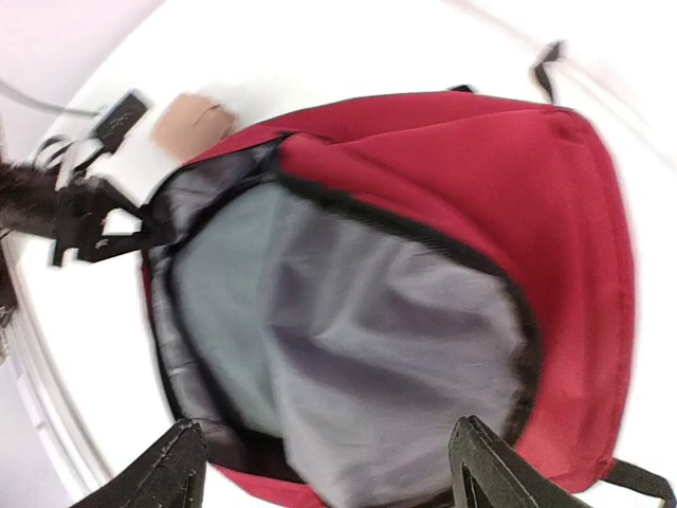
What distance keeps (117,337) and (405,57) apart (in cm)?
45.8

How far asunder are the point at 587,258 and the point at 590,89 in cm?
26.0

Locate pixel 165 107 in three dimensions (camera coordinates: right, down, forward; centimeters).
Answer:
(-22.0, -19.6, 42.4)

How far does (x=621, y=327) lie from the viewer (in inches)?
6.68

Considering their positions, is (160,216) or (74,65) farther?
(74,65)

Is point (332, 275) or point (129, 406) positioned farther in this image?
point (129, 406)

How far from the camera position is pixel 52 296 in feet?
1.347

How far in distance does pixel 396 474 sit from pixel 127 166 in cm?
45.4

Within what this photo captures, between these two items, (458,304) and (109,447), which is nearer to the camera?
(458,304)

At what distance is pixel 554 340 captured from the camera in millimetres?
183

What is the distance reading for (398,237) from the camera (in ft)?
0.647

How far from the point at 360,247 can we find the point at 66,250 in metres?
0.218

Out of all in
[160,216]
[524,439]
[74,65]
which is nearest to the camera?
[524,439]

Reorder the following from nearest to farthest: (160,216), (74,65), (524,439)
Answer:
1. (524,439)
2. (160,216)
3. (74,65)

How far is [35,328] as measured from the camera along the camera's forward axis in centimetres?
40.9

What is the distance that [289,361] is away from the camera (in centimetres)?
20.0

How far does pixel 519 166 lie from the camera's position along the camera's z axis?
0.201 m

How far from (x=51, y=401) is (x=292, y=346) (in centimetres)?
41.9

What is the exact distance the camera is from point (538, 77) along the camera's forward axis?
320 mm

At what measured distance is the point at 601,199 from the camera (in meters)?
0.183

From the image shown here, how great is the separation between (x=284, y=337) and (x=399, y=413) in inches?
3.11

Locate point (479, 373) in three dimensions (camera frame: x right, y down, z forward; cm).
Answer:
(8.2, 6.5, 18.3)

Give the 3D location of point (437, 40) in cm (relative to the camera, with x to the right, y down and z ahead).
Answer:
(12.2, -24.5, 35.7)
